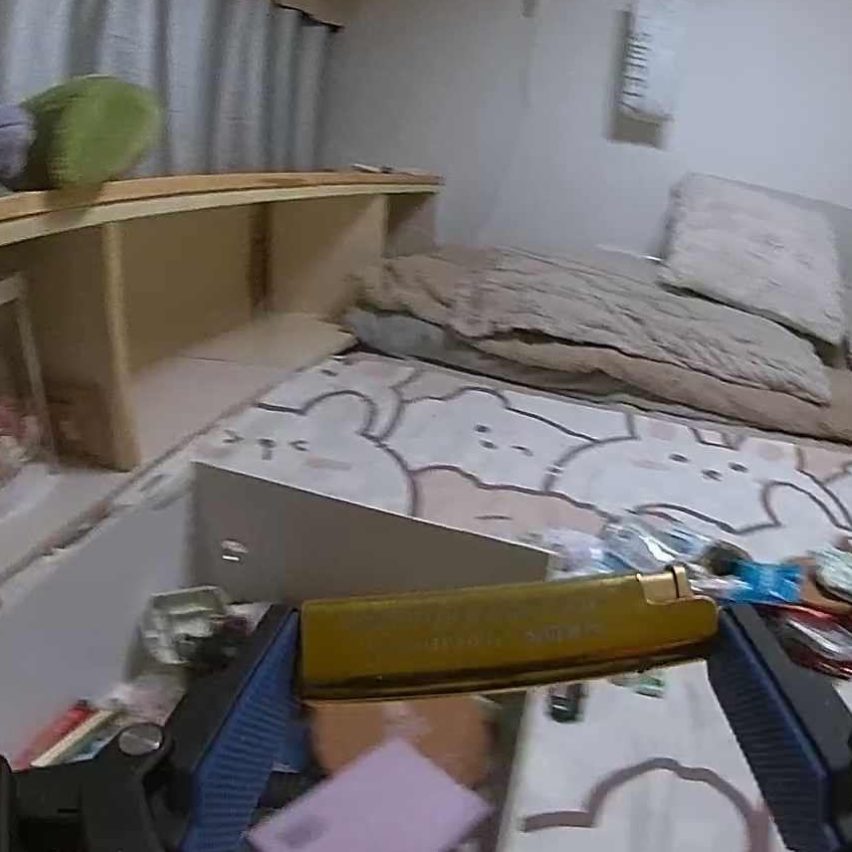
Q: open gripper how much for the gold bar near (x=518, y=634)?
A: 1.9 cm
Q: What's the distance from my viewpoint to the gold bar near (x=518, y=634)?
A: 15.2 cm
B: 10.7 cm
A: B
